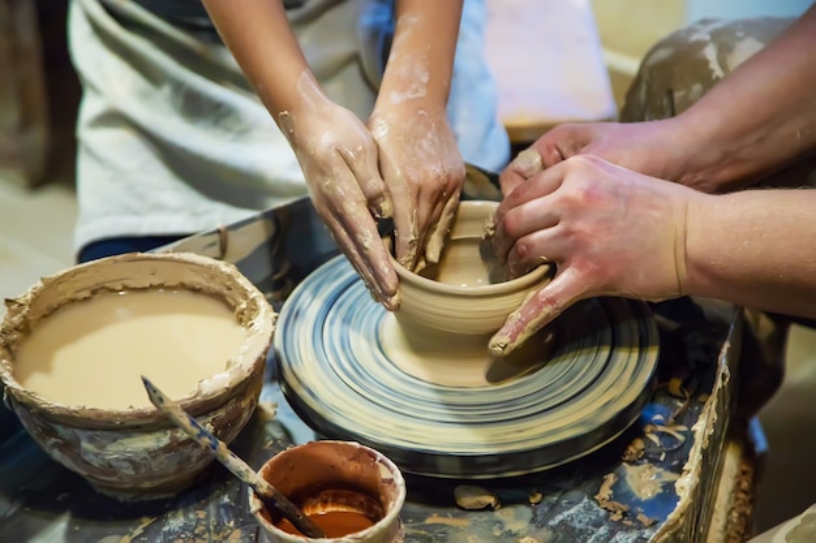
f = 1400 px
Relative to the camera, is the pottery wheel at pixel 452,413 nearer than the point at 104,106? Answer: Yes.
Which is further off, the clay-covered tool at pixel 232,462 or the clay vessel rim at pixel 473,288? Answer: clay vessel rim
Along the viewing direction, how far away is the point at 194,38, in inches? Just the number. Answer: 54.1
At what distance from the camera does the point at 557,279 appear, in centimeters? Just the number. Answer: 110.6
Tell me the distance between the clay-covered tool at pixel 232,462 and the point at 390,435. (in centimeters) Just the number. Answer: 17.1
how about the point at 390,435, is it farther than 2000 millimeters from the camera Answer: No.
